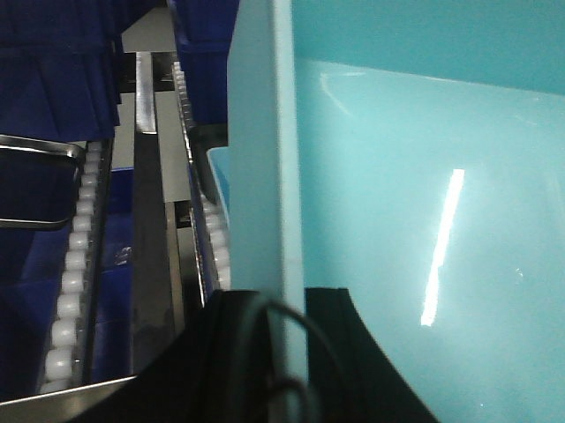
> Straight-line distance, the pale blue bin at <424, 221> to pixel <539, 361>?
approximately 8.3 cm
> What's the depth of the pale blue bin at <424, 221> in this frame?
approximately 21.8 cm
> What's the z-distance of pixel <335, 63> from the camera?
approximately 23.9 cm
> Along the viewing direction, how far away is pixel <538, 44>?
approximately 23.9 cm
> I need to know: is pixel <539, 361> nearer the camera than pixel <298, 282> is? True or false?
false
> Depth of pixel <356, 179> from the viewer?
approximately 21.8 cm
